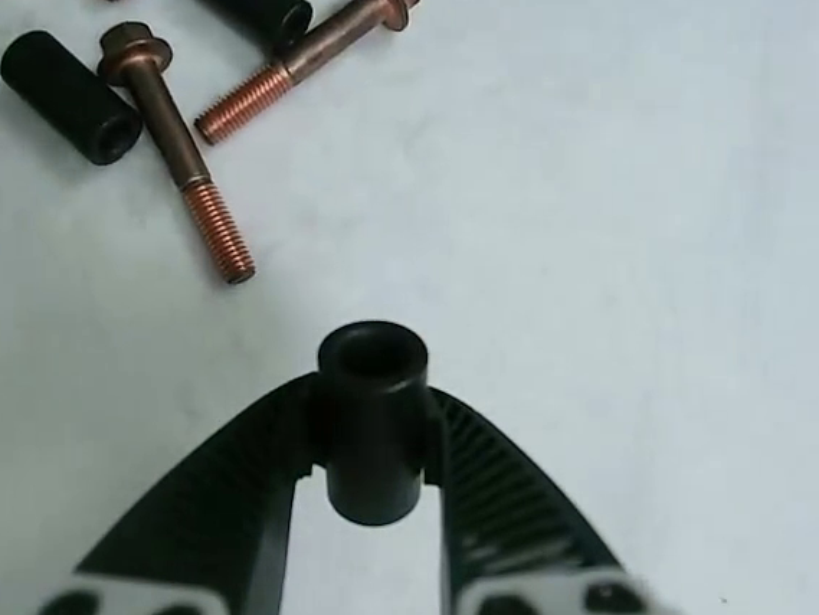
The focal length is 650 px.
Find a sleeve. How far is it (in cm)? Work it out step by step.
Position in the image: (72, 97)
Edge pixels: (48, 121), (93, 72)
Apparent span = √((93 − 48)² + (121 − 72)²) = 67 px
True span ≈ 1.7 cm
Distance from the camera = focal length × true span ÷ apparent span = 650 × 1.7 ÷ 67 = 16.5 cm
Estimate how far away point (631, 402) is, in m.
0.184
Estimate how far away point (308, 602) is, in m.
0.163
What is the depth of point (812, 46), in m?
0.218
